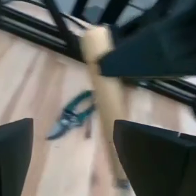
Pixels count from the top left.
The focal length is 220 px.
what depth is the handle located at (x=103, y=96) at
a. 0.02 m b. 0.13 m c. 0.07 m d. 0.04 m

b

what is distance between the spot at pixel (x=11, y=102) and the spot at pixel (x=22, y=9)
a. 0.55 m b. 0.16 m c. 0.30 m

c

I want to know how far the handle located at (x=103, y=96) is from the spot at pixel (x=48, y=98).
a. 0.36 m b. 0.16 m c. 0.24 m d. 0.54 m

a

